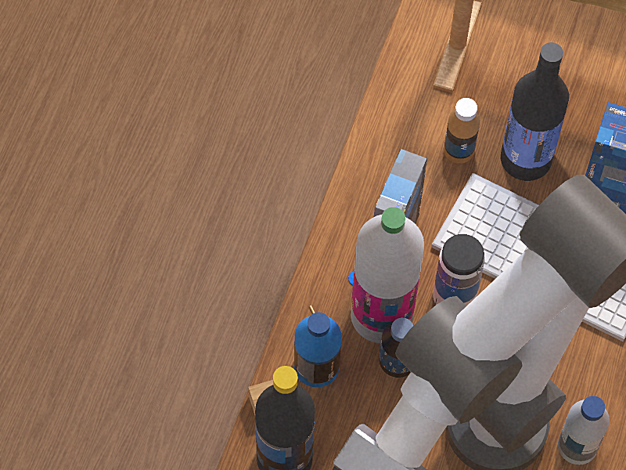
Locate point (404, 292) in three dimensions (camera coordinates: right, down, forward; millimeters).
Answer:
(120, 76, 2637)

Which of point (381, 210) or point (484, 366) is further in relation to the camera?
point (381, 210)

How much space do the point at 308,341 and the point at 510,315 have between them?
0.388 meters

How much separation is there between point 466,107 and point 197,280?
3.288 feet

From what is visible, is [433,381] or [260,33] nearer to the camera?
[433,381]

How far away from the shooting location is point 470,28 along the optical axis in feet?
9.807

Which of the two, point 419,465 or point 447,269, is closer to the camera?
point 419,465

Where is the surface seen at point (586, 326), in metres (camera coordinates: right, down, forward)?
(0.383, 0.128, 2.798)

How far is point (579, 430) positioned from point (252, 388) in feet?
1.459

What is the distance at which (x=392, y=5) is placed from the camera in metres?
3.927

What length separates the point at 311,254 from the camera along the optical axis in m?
2.839

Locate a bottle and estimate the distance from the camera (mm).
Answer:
(462, 131), 2822 mm

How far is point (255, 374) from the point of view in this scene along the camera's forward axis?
9.055ft

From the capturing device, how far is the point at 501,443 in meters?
2.586

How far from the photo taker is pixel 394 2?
12.891ft

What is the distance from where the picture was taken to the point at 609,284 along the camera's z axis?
7.484 feet

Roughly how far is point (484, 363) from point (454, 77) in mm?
689

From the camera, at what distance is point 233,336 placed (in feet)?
11.879
